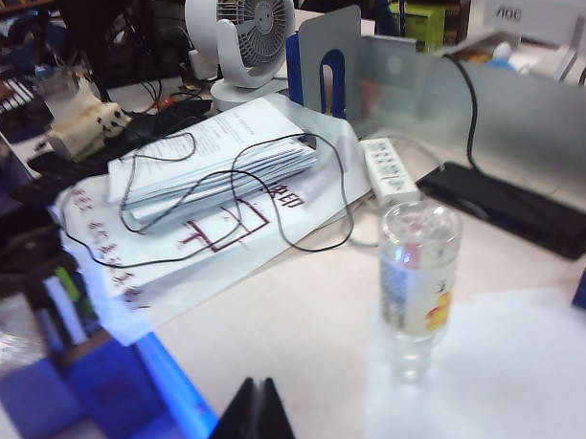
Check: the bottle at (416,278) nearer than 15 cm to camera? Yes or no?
no

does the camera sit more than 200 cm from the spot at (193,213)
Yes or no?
no

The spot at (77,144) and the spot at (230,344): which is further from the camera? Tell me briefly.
The spot at (77,144), by depth.

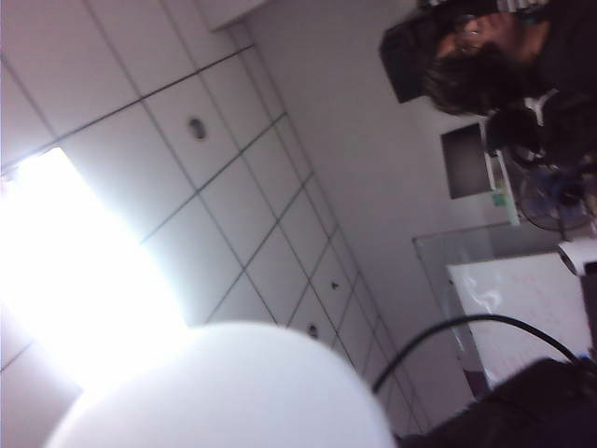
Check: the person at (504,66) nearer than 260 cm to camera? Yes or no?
yes

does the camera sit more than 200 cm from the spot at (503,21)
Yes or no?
no

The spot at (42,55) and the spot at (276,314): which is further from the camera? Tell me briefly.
The spot at (276,314), by depth.

